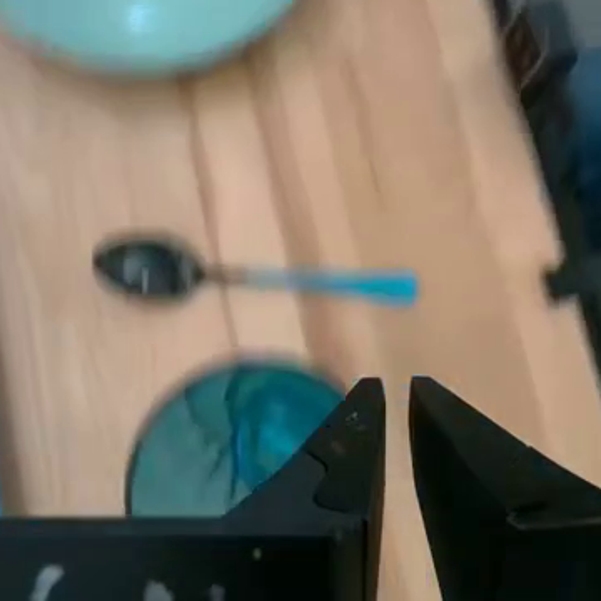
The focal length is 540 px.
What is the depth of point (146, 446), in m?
0.334
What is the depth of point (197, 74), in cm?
36.9
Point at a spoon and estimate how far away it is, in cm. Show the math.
Pixel: (151, 267)
Opposite edges: (93, 260), (417, 296)
Apparent size = √((417 - 93)² + (296 - 260)²) = 326 px
Physical size ≈ 20.3 cm
Distance from the camera = focal length · physical size / apparent size = 540 · 20.3 / 326 = 33.6 cm
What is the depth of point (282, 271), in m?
0.354
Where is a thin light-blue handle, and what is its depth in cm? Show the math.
Pixel: (388, 286)
Opposite edges: (254, 286), (418, 288)
Apparent size = √((418 - 254)² + (288 - 286)²) = 164 px
Physical size ≈ 10.7 cm
Distance from the camera = focal length · physical size / apparent size = 540 · 10.7 / 164 = 35.2 cm
